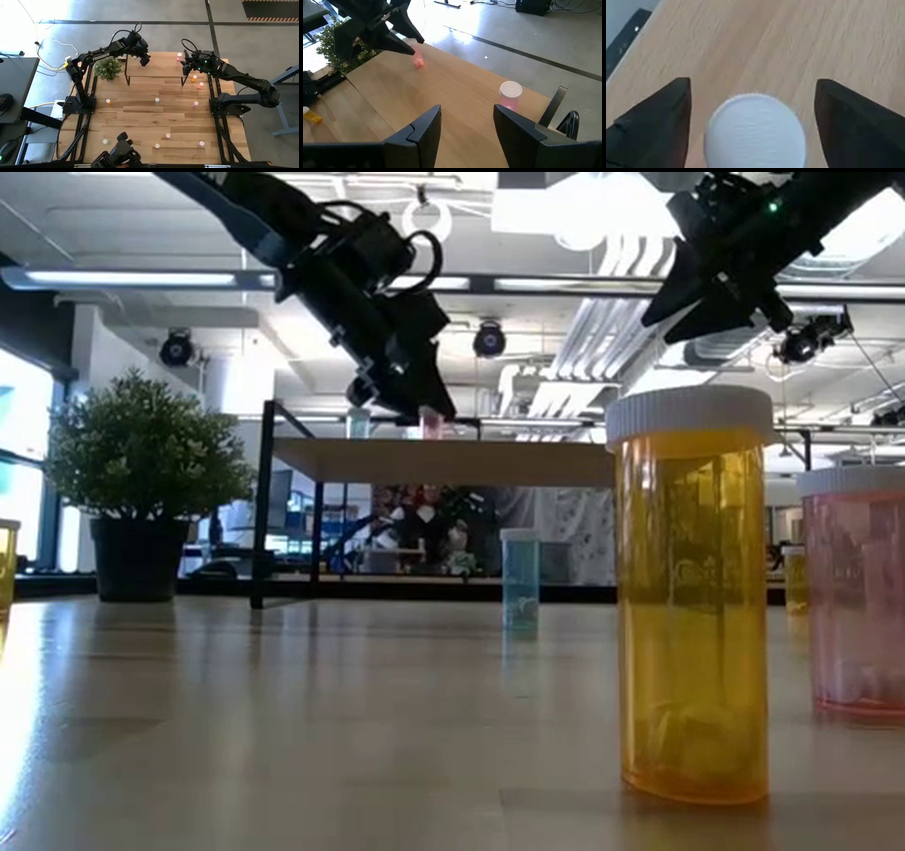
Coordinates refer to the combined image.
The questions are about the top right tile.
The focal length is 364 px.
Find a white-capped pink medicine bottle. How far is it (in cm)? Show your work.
Position in the image: (754, 148)
Opposite edges: (705, 148), (805, 148)
Size in pixels = 805 - 705 = 100 px
Real size ≈ 2.5 cm
Distance = focal length * real size / size in pixels = 364 * 2.5 / 100 = 9.1 cm
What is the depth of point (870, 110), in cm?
8.3
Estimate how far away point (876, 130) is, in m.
0.07
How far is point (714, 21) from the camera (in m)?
0.17
